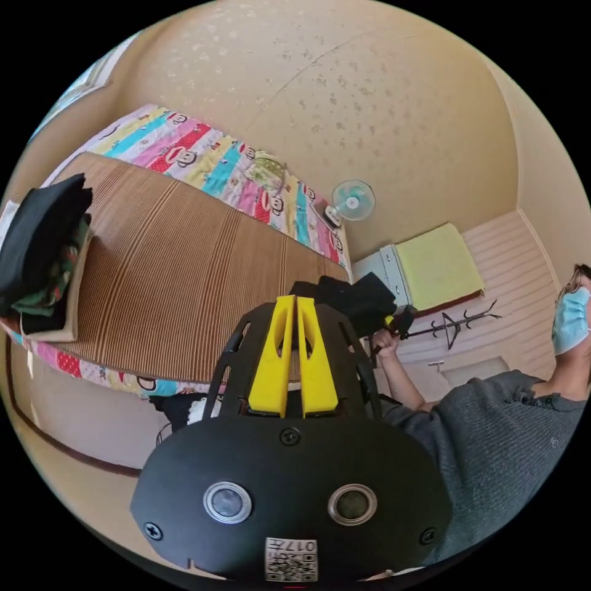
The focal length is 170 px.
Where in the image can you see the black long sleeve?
(354,301)

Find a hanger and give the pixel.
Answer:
(455, 326)

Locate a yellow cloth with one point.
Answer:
(438,266)

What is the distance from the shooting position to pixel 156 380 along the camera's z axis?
49.9 centimetres

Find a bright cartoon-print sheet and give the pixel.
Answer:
[203,160]

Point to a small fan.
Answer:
(352, 201)

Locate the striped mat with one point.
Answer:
(184, 277)
